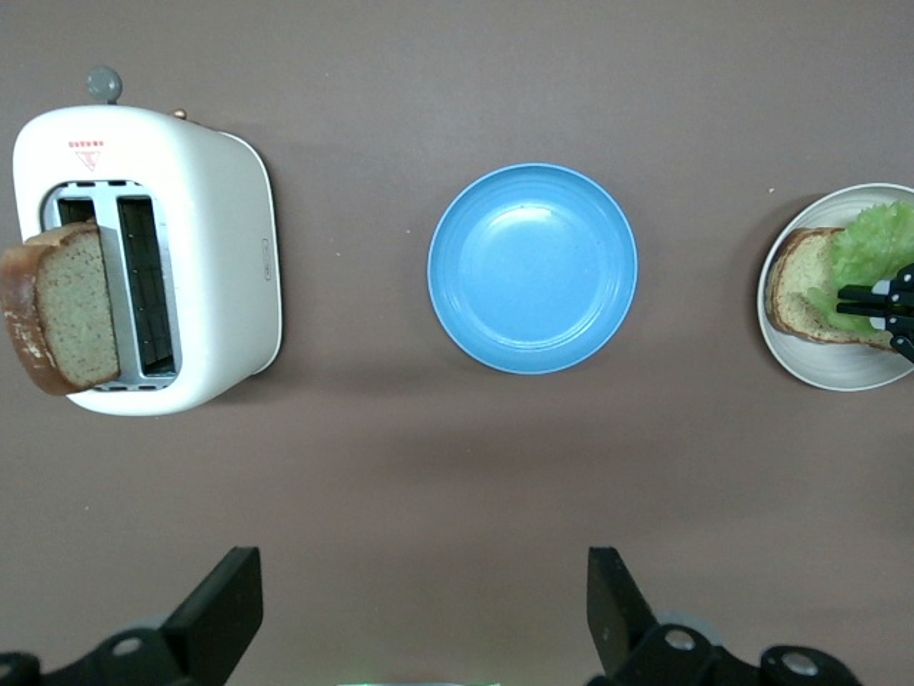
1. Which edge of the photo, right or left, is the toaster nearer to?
left
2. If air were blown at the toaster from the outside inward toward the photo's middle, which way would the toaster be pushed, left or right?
right
